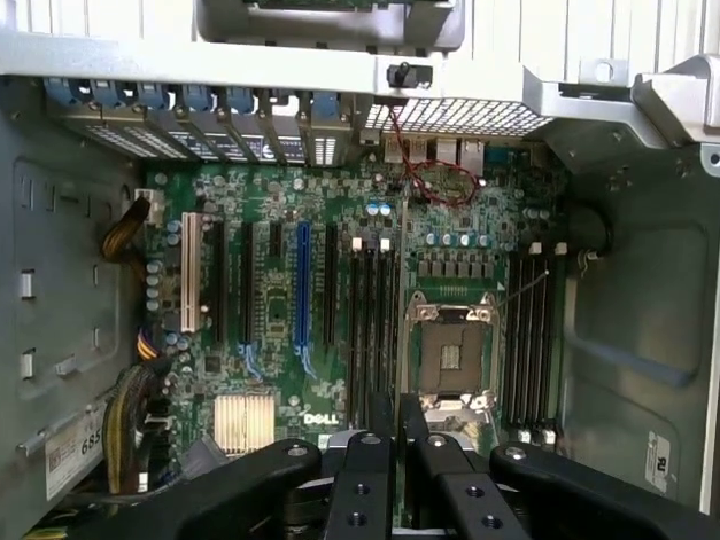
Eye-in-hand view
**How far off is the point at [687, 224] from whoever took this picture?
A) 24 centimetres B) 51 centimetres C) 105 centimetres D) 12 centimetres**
A

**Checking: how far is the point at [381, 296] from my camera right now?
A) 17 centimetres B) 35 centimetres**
B

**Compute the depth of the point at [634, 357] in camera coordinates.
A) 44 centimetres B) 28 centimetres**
B

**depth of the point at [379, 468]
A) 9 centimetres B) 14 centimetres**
A

